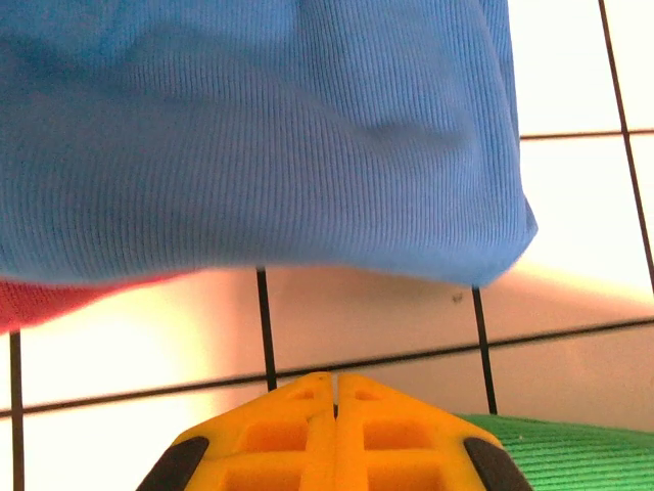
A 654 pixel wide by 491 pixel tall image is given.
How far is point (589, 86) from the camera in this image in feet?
0.71

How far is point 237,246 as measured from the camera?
0.343 ft

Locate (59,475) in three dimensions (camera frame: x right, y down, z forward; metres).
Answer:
(-0.104, 0.089, 0.157)

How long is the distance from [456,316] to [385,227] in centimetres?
9.5

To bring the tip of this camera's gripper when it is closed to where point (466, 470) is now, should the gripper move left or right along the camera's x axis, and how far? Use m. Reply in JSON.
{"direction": "right", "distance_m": 0.018}

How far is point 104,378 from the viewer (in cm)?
16.3

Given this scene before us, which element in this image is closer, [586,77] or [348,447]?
[348,447]

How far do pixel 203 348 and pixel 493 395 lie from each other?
133 mm

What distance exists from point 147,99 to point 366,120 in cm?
6.5

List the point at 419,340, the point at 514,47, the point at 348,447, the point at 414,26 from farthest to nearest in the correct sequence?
the point at 514,47 > the point at 419,340 > the point at 414,26 > the point at 348,447

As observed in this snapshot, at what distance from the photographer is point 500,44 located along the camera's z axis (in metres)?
0.15

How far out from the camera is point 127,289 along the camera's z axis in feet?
0.55

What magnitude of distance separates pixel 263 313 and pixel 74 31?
120mm

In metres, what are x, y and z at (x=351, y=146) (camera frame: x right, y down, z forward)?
(0.007, -0.029, 0.115)

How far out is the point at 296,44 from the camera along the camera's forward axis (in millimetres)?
133

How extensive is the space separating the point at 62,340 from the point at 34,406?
0.03m

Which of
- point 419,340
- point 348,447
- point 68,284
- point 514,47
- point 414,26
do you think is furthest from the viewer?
point 514,47

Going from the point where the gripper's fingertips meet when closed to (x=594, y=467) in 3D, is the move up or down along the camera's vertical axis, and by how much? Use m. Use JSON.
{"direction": "down", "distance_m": 0.044}

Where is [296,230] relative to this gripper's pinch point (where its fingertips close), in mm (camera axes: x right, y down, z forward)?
(-9, -39, 12)

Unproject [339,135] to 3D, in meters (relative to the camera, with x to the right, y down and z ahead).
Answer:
(0.004, -0.032, 0.116)

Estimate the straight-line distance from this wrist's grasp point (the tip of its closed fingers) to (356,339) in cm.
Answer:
8.8

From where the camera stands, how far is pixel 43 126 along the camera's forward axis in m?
0.10

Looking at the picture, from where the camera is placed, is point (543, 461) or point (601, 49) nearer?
point (543, 461)

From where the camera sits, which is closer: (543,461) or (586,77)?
(543,461)

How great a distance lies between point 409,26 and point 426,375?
142 mm

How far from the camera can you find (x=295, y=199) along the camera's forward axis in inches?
4.16

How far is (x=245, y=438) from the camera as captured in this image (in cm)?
6.8
